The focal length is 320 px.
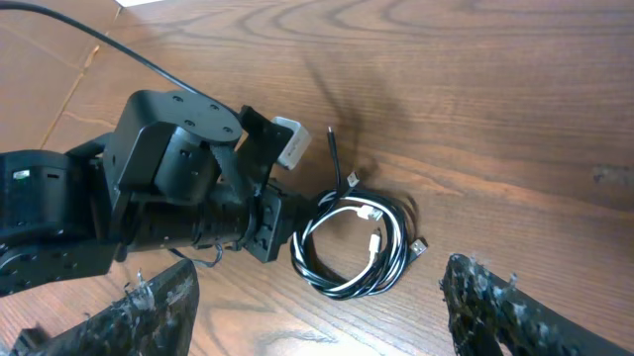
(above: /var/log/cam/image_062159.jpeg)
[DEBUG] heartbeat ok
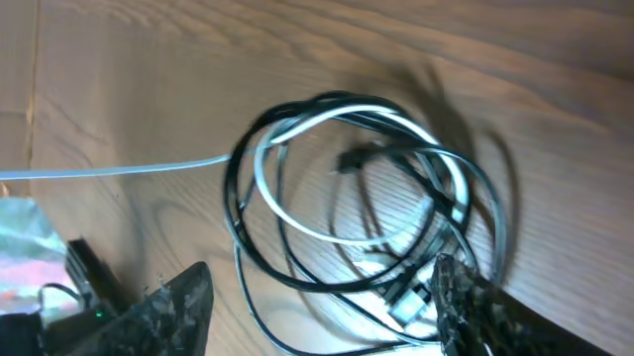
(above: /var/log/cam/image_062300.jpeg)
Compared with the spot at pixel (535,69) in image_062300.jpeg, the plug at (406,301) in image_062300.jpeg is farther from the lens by 4.0 cm.
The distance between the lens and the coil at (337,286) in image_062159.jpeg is 33.7 cm.
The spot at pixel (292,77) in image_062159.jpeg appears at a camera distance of 49.3 cm.
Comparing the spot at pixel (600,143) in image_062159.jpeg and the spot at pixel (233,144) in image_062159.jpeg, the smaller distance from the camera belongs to the spot at pixel (233,144) in image_062159.jpeg.
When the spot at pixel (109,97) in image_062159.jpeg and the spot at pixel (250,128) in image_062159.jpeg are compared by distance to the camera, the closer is the spot at pixel (250,128) in image_062159.jpeg.
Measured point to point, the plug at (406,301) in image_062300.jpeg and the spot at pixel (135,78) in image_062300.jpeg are 42.6 cm apart.
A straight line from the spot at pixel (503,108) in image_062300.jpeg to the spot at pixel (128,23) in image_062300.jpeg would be 47.2 cm long.
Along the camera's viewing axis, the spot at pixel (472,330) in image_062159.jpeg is 8.3 cm out.
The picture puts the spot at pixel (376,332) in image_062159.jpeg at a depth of 31.6 cm.
